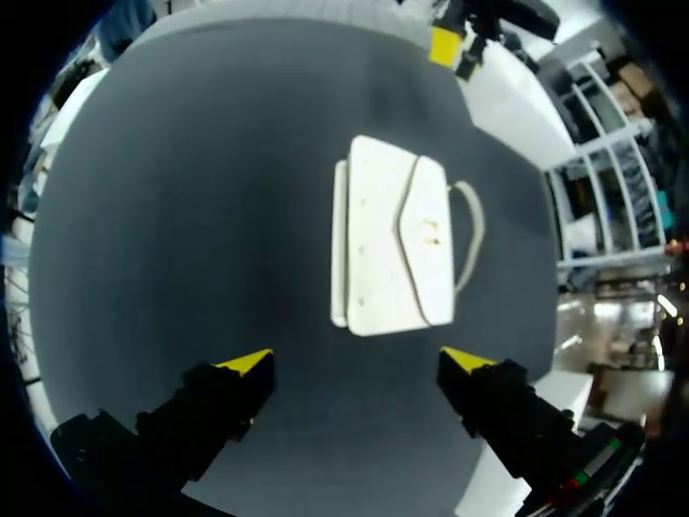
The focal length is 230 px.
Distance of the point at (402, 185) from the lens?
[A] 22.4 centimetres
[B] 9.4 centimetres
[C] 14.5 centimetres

[A] 22.4 centimetres

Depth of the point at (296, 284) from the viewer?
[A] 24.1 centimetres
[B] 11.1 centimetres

[A] 24.1 centimetres

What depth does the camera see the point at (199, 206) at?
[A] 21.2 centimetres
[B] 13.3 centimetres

[A] 21.2 centimetres

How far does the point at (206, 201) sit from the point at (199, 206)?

0.9 centimetres.

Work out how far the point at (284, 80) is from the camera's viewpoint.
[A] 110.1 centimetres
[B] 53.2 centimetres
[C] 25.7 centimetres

[C] 25.7 centimetres

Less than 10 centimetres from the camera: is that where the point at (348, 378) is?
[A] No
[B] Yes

[A] No

